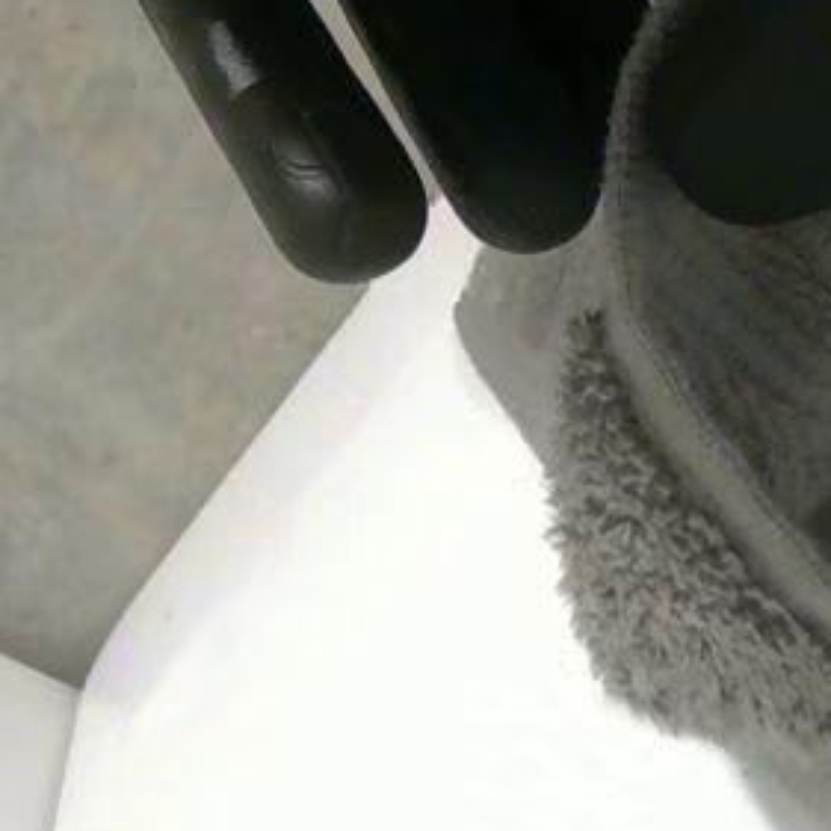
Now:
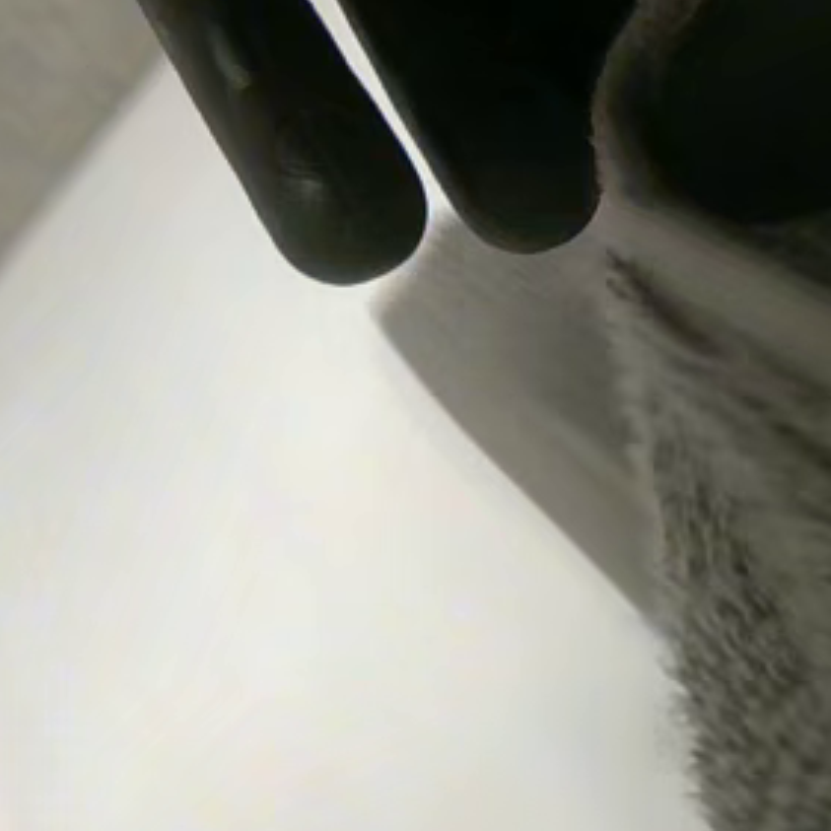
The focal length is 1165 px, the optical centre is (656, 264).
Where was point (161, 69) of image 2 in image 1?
[363, 300]
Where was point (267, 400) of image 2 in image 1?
[406, 667]
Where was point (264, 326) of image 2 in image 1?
[415, 576]
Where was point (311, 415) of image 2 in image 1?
[448, 689]
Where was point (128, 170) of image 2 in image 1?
[321, 403]
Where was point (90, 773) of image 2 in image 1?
out of view
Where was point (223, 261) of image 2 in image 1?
[387, 500]
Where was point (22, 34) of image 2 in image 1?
[231, 270]
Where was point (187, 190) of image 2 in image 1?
[367, 422]
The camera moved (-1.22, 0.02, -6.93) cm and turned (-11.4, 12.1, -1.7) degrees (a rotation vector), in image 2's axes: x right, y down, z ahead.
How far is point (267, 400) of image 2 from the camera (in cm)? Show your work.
Match in image 1: (406, 667)
Lens distortion: small
With the camera's turn undone = (406, 667) rotated by (11.4, -12.1, 1.7) degrees = (142, 428)
Shift in x = 142 - 267 = -125 px
Pixels from centre = 142 - 656 = -514 px
Depth = (focal length · move right - pixels from centre · move ahead) / shift = (1165 · (-1.22) - (-514) · (-6.93)) / (-125) = (-1421.3 - 3562.02) / (-125) = -4983.32 / (-125) = 39.9 cm
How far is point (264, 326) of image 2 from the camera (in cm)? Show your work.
Match in image 1: (415, 576)
Lens distortion: small
With the camera's turn undone = (415, 576) rotated by (11.4, -12.1, 1.7) degrees = (149, 338)
Shift in x = 149 - 264 = -115 px
Pixels from centre = 149 - 656 = -507 px
Depth = (focal length · move right - pixels from centre · move ahead) / shift = (1165 · (-1.22) - (-507) · (-6.93)) / (-115) = (-1421.3 - 3513.51) / (-115) = -4934.81 / (-115) = 42.9 cm
